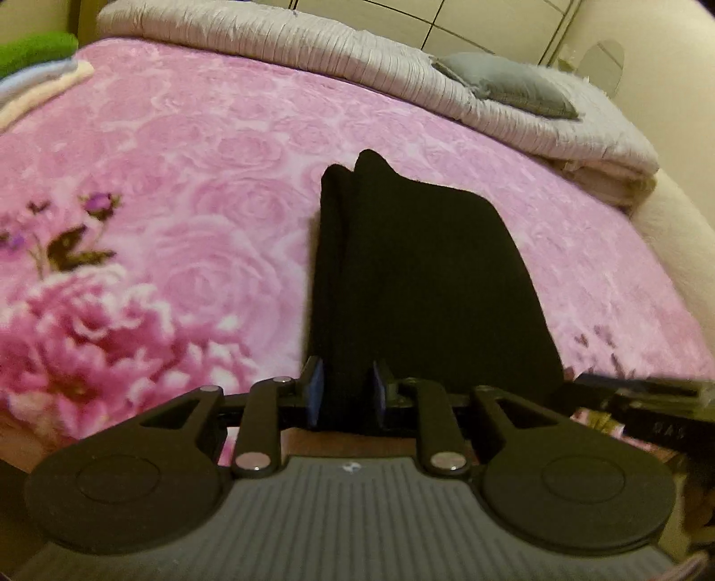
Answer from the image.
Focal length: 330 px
the rolled quilt at pixel (x=358, y=57) z-depth - 656 mm
the black knitted garment at pixel (x=416, y=278)-to-grey pillow at pixel (x=504, y=85) depth gap - 505 mm
less depth (the spot at (x=194, y=398) vs the pink floral blanket at pixel (x=200, y=178)) - the spot at (x=194, y=398)
camera-to-spot at (x=430, y=168) distance - 525 mm
nearer to lens (the spot at (x=145, y=285) / the spot at (x=562, y=75)) - the spot at (x=145, y=285)
nearer the camera, the spot at (x=69, y=227) or the spot at (x=136, y=163) - the spot at (x=69, y=227)
camera range to the spot at (x=175, y=125) - 369 mm
real distance the grey pillow at pixel (x=504, y=85) to the rolled quilt at pixel (x=358, y=57) - 432 mm
